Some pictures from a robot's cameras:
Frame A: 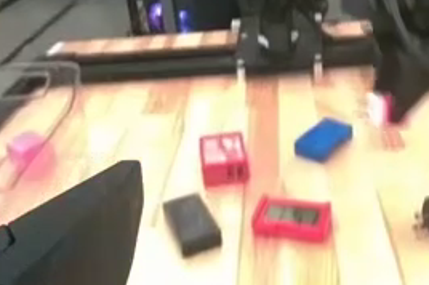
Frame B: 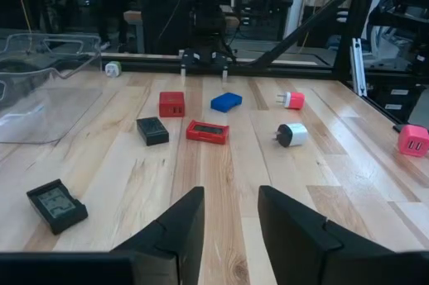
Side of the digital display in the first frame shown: right.
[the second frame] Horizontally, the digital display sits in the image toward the left.
